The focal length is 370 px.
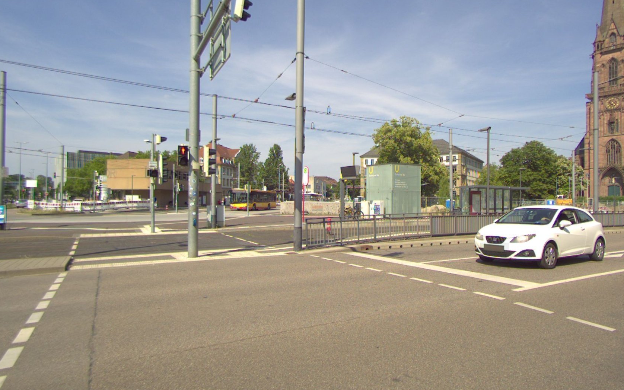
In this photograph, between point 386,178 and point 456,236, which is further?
point 386,178

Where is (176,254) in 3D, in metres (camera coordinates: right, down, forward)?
(-3.69, 1.56, 10.01)

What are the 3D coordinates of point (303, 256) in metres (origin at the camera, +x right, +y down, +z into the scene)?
(-0.23, 1.56, 9.66)

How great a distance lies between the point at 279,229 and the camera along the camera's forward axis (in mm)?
19282

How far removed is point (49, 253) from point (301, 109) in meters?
8.17

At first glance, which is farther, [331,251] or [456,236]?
[456,236]

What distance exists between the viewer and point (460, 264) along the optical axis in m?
8.16

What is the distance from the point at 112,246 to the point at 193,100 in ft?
18.8

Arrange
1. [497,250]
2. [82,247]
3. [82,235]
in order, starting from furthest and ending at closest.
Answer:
[82,235] > [82,247] > [497,250]

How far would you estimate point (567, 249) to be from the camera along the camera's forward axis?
8.68 meters

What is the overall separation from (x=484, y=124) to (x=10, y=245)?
18876 millimetres

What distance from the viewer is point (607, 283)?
6339 mm

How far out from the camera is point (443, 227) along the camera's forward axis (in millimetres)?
14982

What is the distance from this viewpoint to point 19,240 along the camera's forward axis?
45.6 feet

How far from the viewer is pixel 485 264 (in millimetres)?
8028

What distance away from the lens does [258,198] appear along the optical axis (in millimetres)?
54890

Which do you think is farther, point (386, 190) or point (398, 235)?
point (386, 190)

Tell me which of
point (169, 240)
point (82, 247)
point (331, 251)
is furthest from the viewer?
point (169, 240)

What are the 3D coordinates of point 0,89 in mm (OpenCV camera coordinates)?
(-15754, -5133, 18655)

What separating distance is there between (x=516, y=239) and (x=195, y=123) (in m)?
8.59

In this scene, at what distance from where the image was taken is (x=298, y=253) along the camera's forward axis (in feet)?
33.7

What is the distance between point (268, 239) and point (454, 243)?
6.87 metres

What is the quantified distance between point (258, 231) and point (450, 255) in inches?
414
